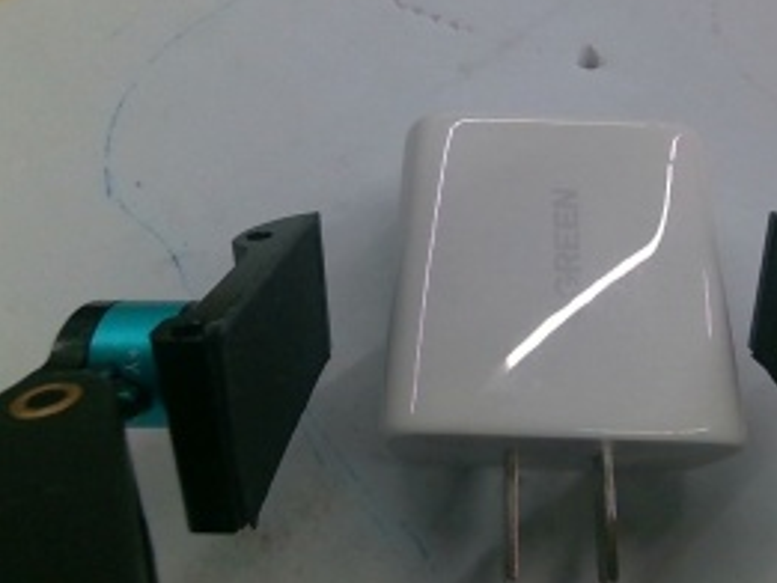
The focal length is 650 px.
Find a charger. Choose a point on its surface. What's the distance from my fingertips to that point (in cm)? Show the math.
Where the fingertips would meet: pixel (540, 292), depth ≈ 11.4 cm
Charger: pixel (561, 367), depth ≈ 8.3 cm
Forward = object depth - fingertip depth = 8.3 - 11.4 = -3.1 cm
Right of the fingertips ≈ 0.0 cm
Down from the fingertips ≈ 0.8 cm
Total distance = √(forward² + right² + down²) = √((-3.1)² + 0.0² + 0.8²) = 3.2 cm
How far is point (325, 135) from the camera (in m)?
0.13
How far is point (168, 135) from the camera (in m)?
0.13
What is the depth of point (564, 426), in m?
0.08
